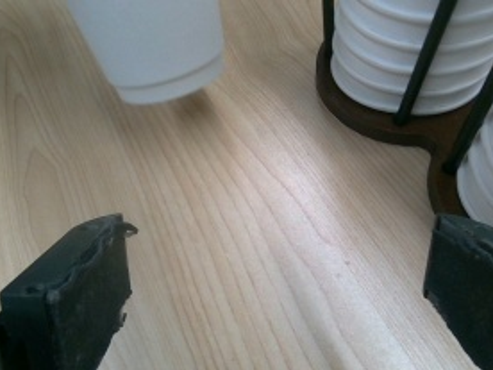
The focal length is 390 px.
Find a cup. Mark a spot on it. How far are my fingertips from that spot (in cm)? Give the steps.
Where the fingertips would meet: at (276, 236), depth ≈ 11.2 cm
Cup: at (152, 38), depth ≈ 17.3 cm
Forward = object depth − fingertip depth = 17.3 − 11.2 = 6.1 cm
Right of the fingertips ≈ -5.0 cm
Down from the fingertips ≈ -8.5 cm
Straight-line distance = √(forward² + right² + down²) = √(6.1² + (-5.0)² + (-8.5)²) = 11.6 cm
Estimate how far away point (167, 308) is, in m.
0.188
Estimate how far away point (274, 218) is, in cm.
20.4
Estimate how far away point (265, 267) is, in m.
0.192
